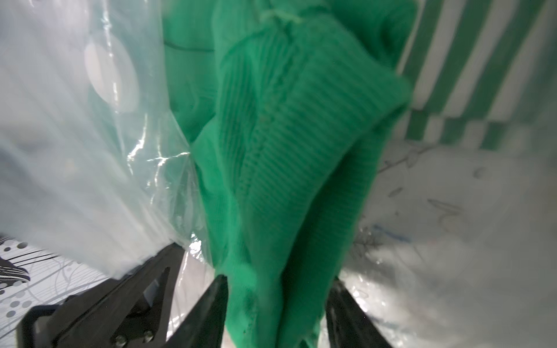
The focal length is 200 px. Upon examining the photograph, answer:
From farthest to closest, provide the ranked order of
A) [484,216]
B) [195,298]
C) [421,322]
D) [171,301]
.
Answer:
[195,298] > [171,301] > [421,322] > [484,216]

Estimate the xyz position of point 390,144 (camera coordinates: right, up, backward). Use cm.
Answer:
(4.5, 1.1, -7.6)

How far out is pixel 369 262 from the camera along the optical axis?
0.094 metres

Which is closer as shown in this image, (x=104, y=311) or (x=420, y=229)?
(x=420, y=229)

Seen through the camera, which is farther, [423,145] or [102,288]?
[102,288]

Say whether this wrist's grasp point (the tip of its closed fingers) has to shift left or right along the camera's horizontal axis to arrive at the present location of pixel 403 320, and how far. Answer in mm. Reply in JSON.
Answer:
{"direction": "right", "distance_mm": 59}

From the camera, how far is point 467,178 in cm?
6.5

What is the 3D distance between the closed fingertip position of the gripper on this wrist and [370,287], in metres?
0.046

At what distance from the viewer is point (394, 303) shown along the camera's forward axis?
91mm

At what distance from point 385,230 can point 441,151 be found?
3.6 centimetres

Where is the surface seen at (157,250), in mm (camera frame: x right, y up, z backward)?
(-100, -61, -165)

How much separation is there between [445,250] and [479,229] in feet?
0.043

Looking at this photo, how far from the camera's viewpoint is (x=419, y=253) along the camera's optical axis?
0.261ft

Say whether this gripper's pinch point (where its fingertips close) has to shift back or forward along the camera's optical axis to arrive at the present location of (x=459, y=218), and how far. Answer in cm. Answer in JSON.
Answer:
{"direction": "back", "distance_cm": 2.6}

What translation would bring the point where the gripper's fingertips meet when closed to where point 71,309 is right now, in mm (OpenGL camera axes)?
(-135, -33, -33)

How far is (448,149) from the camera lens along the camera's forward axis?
6.6cm

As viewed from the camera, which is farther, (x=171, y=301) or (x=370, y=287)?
(x=171, y=301)

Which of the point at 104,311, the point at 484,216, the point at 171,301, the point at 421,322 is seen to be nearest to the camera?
the point at 484,216

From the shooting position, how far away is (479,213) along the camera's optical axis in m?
0.065

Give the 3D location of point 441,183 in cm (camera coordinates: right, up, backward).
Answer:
(5.9, -0.3, -7.0)

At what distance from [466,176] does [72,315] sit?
0.222 meters

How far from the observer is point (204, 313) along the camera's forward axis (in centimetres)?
6.8

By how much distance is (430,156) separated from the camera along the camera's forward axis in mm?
70

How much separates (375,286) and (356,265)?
0.46 inches

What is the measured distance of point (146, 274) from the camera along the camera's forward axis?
14.6 centimetres

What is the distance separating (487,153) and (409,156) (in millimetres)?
20
